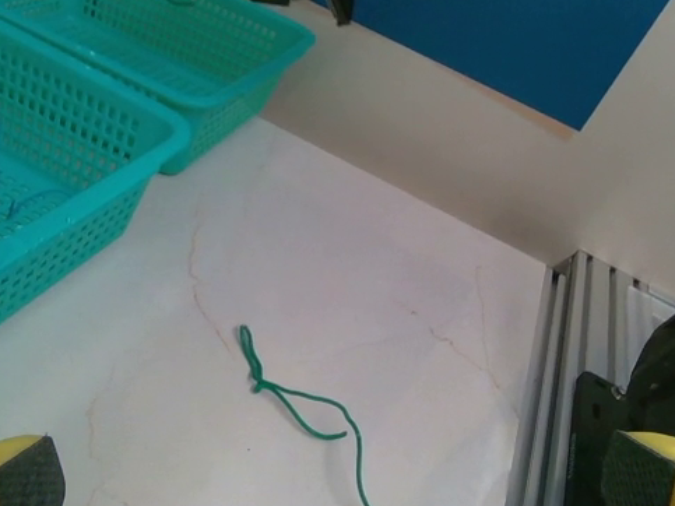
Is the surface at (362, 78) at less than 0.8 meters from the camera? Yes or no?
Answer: yes
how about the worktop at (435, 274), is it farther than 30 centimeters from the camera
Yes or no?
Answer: yes
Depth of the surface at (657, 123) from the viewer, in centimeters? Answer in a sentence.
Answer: The camera sees the surface at (657, 123) at a depth of 56.7 centimeters.
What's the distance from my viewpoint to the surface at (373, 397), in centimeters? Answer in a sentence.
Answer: The depth of the surface at (373, 397) is 40.7 centimeters.
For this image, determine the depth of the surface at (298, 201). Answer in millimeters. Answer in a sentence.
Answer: The z-distance from the camera to the surface at (298, 201) is 556 millimeters.
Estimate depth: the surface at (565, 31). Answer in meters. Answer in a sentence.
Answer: The surface at (565, 31) lies at roughly 0.557 meters from the camera.
